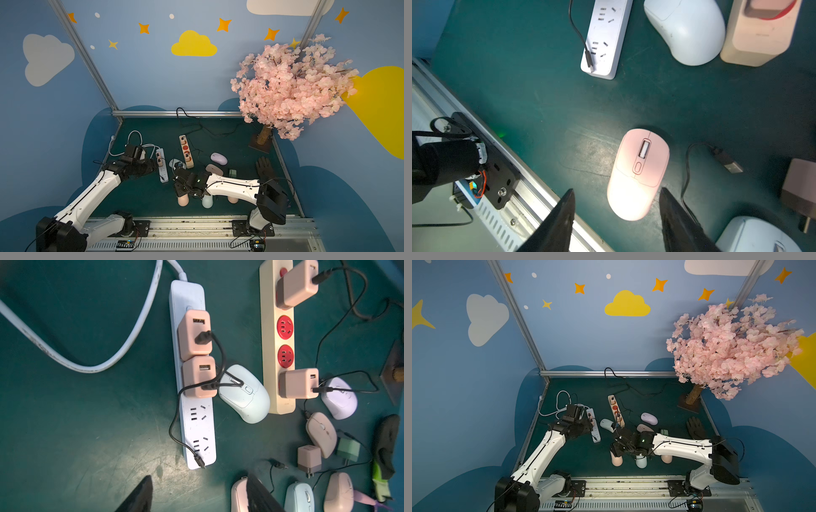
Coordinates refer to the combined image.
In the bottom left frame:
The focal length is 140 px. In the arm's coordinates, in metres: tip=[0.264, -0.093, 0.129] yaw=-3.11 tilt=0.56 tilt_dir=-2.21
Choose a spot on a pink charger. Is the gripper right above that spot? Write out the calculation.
Pink charger: pixel (200, 378)
Spot straight below the gripper: (169, 431)
Offset right in the picture ≈ 0.018 m
Offset up in the picture ≈ 0.066 m
Picture right, in the arm's axes = (cos(yaw), sin(yaw)) = (cos(-3.11), sin(-3.11)) = (-1.000, -0.032)
Picture up, in the arm's axes = (-sin(yaw), cos(yaw)) = (0.032, -1.000)
Move = offset right · picture right + offset up · picture up = 0.018 · (-1.000, -0.032) + 0.066 · (0.032, -1.000) = (-0.016, -0.067) m
New position = tip + move = (0.264, -0.093) + (-0.016, -0.067) = (0.248, -0.160) m
Length of the move = √((-0.016)² + (-0.067)²) = 0.069 m
Lined up (within 0.02 m)? 0.069 ≥ 0.02, so no
